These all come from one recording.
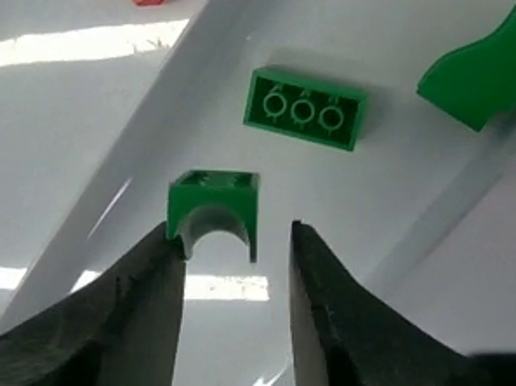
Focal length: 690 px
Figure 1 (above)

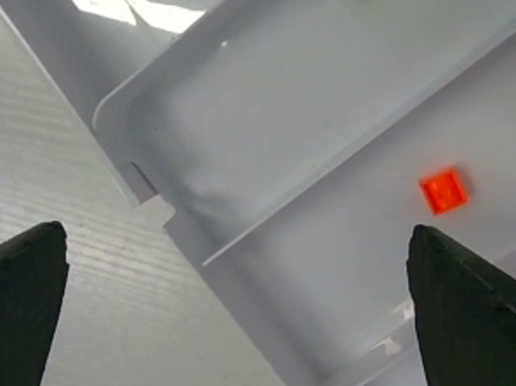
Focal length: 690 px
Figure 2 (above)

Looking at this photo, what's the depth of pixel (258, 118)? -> 30.8 cm
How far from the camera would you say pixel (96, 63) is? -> 31.8 cm
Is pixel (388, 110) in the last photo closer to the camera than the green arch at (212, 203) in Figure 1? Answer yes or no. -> No
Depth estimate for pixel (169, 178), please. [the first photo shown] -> 21.2 cm
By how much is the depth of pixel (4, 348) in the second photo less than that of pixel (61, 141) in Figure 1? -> 10.4 cm
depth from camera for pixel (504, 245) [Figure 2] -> 29.8 cm
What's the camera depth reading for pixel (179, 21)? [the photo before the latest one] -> 19.9 cm
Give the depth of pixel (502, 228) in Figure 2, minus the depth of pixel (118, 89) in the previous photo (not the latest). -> 8.7 cm
